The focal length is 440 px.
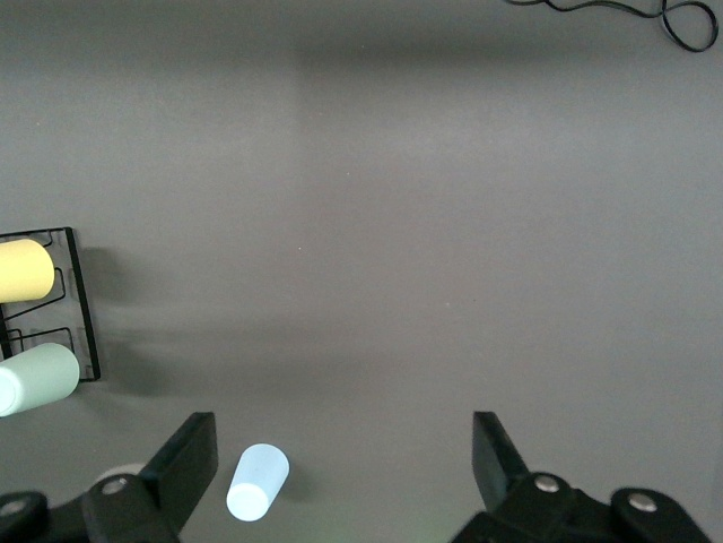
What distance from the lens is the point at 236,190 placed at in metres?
0.59

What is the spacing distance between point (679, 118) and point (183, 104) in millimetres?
636

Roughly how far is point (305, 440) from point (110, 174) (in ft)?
1.53

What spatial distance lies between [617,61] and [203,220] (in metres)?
0.57

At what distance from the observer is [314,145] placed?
0.57 meters

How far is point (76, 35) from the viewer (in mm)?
559

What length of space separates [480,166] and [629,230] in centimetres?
21.7

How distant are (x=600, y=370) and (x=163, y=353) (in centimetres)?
62.8

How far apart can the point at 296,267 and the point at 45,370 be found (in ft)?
1.07

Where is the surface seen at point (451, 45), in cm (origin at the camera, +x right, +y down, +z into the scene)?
(10.8, -28.4, 54.3)

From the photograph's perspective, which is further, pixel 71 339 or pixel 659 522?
pixel 71 339

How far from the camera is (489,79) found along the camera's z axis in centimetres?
54.8

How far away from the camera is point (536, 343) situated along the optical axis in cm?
60.9

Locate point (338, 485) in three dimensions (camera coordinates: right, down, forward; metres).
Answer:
(-0.040, 0.324, 0.664)

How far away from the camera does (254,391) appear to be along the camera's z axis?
2.101 ft

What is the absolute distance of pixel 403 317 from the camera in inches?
24.02

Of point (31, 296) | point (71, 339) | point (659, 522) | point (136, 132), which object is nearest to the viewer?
point (659, 522)

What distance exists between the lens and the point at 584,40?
535 millimetres

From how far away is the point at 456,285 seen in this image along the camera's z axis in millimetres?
599

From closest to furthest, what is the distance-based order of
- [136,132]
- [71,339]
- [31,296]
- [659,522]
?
1. [659,522]
2. [31,296]
3. [136,132]
4. [71,339]

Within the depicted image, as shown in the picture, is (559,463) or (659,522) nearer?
(659,522)

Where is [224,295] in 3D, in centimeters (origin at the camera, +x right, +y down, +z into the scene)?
(-19.7, 3.2, 61.5)

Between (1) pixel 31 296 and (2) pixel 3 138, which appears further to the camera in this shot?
(2) pixel 3 138
